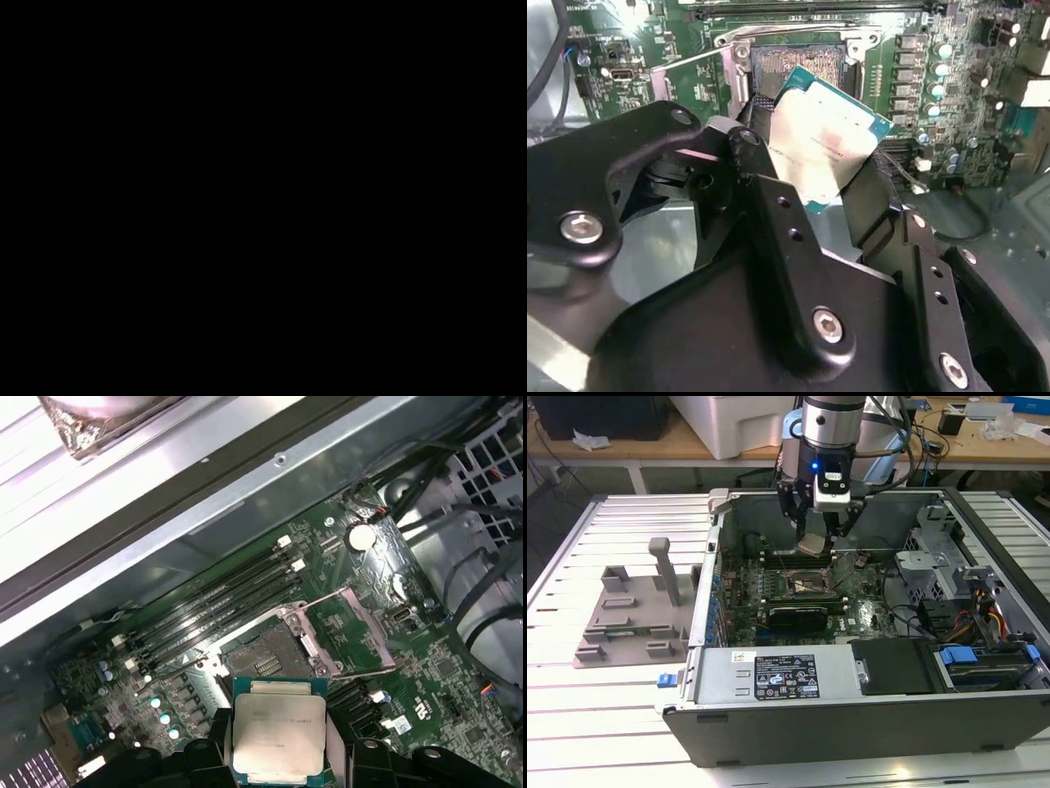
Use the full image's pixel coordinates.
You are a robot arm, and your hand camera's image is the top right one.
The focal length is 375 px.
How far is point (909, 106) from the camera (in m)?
0.258
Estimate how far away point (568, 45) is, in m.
0.228
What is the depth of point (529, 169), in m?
0.068
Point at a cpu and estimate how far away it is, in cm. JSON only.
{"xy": [819, 152], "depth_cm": 15.0}
